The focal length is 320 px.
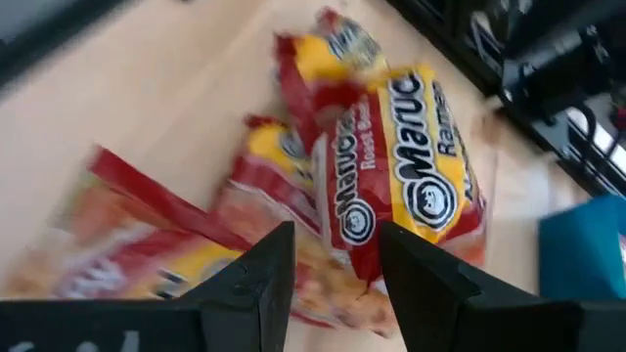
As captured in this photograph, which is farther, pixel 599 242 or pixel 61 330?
pixel 599 242

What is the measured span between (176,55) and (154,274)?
14.8 cm

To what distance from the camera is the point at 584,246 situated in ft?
0.933

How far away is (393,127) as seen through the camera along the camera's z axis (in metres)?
0.130

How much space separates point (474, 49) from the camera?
346 mm

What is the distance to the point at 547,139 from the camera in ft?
1.184

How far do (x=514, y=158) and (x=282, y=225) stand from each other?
0.355 meters

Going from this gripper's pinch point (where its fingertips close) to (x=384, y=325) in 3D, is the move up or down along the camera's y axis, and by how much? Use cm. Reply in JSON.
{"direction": "down", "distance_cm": 5.8}

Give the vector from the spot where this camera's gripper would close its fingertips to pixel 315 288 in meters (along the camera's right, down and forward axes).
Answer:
(-0.008, 0.034, 0.040)

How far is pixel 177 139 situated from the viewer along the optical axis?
18.3cm

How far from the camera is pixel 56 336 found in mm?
35

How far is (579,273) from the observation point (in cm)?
27.7

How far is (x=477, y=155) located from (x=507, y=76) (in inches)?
4.37

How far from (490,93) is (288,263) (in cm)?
37.3

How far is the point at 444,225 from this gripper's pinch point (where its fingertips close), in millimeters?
42

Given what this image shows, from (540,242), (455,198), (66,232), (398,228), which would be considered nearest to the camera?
(398,228)

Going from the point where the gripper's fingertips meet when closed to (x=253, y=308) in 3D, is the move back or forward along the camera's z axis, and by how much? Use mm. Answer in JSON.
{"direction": "back", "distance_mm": 55}

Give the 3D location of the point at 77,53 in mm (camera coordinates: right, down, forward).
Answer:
(-128, -68, 171)

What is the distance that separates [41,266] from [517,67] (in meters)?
0.471

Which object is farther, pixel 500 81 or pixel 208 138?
pixel 500 81

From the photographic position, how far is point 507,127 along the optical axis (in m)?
0.372

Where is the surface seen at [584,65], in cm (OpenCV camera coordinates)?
(28.2, -11.6, 32.2)

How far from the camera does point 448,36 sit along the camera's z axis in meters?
0.341

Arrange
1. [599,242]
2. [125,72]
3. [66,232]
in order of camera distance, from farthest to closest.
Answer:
[599,242] → [125,72] → [66,232]

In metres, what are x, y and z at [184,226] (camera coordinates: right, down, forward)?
(-0.055, 0.021, 0.137)

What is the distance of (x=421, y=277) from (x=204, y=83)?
17.9cm
